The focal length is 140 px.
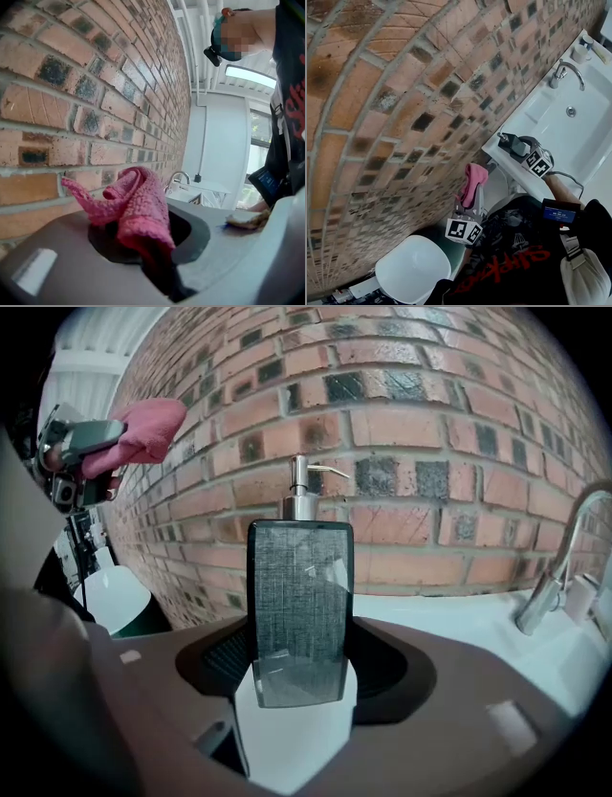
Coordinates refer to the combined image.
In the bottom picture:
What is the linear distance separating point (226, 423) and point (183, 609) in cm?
69.7

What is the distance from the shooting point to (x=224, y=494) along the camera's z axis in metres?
0.233

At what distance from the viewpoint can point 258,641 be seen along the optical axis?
2.65 inches

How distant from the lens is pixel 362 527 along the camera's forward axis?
18.3 cm

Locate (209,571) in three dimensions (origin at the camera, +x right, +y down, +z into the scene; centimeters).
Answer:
(-24.1, 6.6, 33.2)

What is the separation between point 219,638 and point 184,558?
0.444 metres

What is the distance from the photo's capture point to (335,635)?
0.236 feet

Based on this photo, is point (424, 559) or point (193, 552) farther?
point (193, 552)

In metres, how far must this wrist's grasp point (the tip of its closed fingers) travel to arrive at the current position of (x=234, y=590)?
0.270

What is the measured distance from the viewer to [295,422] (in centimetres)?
15.5

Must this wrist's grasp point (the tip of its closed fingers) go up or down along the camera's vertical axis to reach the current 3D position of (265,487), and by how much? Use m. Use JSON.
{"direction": "up", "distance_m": 0.142}

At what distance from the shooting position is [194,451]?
21.9 centimetres

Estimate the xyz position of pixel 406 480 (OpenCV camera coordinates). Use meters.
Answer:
(0.124, -0.079, 0.144)

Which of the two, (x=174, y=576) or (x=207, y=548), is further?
(x=174, y=576)

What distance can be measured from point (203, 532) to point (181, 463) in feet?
0.563

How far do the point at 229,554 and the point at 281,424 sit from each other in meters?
0.256

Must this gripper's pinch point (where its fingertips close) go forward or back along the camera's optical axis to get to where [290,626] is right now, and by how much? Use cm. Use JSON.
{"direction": "back", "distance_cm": 3.8}

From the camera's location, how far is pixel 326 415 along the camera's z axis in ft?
0.465

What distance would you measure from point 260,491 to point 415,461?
21.5cm

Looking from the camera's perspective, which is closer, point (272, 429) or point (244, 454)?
point (272, 429)

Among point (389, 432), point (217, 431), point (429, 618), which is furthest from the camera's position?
point (217, 431)

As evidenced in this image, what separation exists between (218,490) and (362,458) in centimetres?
24.2

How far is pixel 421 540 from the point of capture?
0.161m

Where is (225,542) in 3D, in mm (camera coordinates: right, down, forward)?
(-161, -9, 276)

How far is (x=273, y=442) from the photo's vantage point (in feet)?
0.571

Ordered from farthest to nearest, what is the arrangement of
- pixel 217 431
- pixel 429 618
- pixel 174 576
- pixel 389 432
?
pixel 174 576 → pixel 217 431 → pixel 429 618 → pixel 389 432

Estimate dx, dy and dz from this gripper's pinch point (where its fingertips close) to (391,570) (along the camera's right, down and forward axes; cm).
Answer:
(13.6, -1.7, 8.3)
